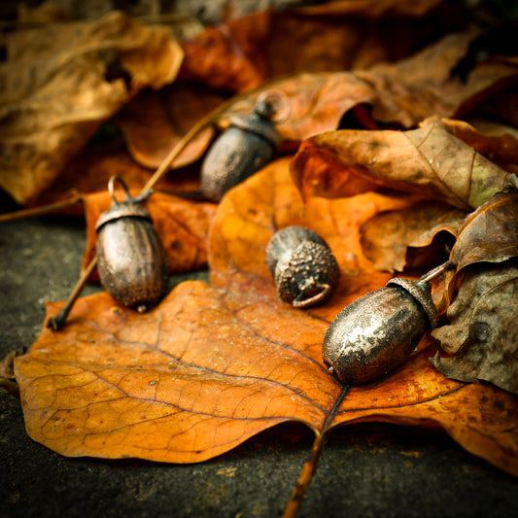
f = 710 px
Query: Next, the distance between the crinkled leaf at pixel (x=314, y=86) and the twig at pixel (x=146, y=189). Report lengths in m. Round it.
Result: about 0.05 metres
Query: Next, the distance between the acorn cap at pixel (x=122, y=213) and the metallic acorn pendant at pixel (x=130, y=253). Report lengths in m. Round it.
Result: about 0.01 metres
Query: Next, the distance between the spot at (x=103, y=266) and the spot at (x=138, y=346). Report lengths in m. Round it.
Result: about 0.02 metres
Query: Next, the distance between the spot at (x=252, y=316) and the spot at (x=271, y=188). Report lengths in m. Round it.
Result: about 0.04 metres
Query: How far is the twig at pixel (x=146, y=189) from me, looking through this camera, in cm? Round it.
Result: about 17 centimetres
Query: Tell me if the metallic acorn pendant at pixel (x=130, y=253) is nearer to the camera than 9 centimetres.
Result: no
